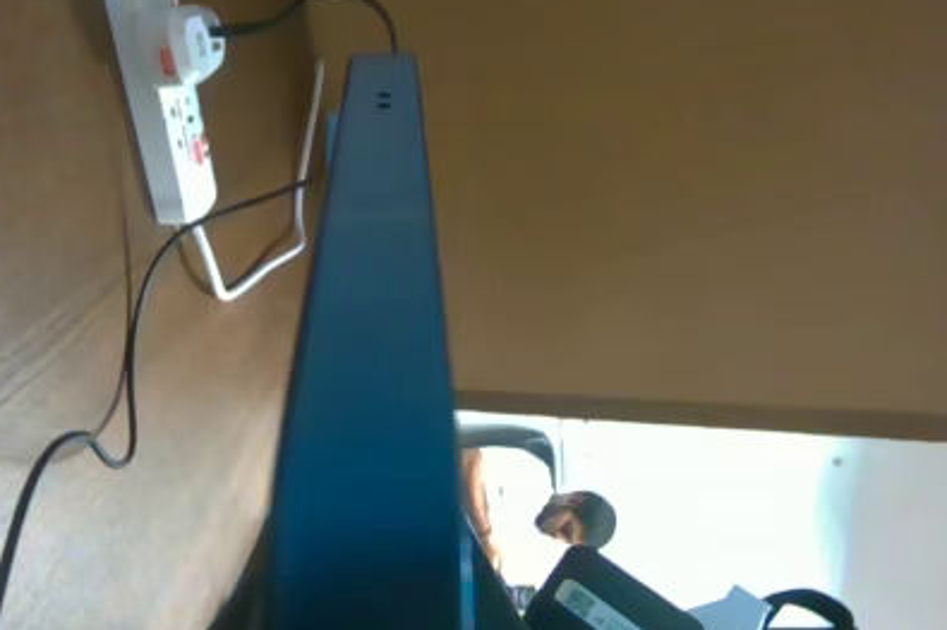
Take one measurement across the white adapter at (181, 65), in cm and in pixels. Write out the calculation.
Physical size ~ 6.7 cm
Opposite edges: (124, 78), (222, 56)
Apparent size = sqrt((222 - 124)**2 + (78 - 56)**2) = 100 px
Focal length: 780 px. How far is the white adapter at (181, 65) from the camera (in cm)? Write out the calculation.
Depth = focal length * physical size / apparent size = 780 * 6.7 / 100 = 52.3 cm
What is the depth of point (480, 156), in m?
0.905
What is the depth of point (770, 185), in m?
0.847
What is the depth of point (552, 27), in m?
0.830
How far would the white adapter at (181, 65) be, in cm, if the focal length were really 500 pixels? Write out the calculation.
Depth = focal length * physical size / apparent size = 500 * 6.7 / 100 = 33.5 cm
